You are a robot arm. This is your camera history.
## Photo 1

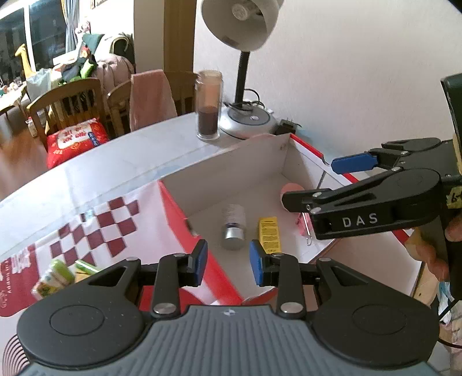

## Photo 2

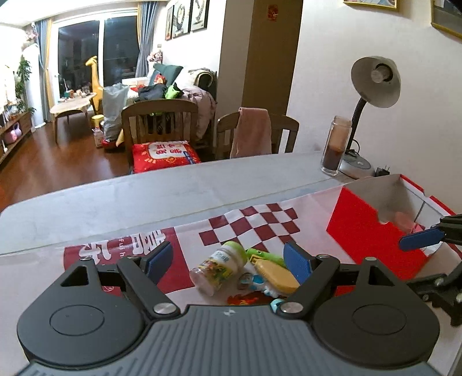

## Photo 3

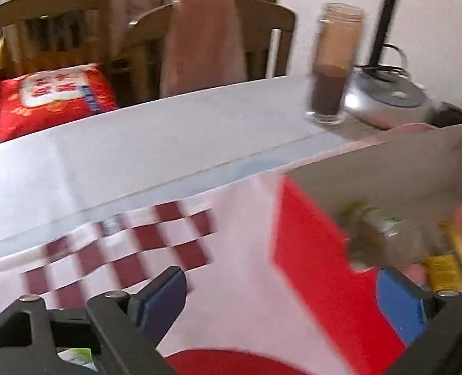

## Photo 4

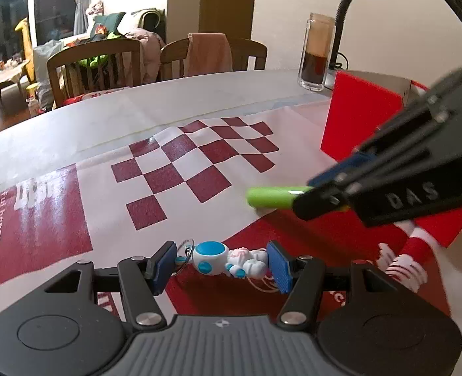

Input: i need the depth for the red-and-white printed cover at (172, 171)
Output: 24.2 centimetres
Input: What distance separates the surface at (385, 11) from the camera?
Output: 51.0 centimetres
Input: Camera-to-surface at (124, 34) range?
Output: 145.0 centimetres
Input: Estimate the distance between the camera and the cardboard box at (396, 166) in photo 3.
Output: 38.7 centimetres
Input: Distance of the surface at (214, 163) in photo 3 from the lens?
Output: 49.1 centimetres
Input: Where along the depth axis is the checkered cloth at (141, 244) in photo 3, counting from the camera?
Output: 37.6 centimetres
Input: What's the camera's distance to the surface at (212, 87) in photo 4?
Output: 44.3 centimetres
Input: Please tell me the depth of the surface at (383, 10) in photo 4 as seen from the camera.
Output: 51.7 centimetres
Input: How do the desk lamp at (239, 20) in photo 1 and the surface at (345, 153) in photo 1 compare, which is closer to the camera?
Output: the desk lamp at (239, 20) in photo 1
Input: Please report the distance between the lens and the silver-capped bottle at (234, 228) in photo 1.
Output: 33.0 centimetres
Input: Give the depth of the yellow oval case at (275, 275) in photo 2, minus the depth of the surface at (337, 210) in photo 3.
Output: -10.4 centimetres
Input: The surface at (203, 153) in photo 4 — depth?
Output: 25.3 centimetres
